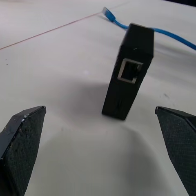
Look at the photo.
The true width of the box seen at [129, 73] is 20 mm.
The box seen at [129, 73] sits 103 mm from the camera.
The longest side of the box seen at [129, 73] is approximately 73 mm.
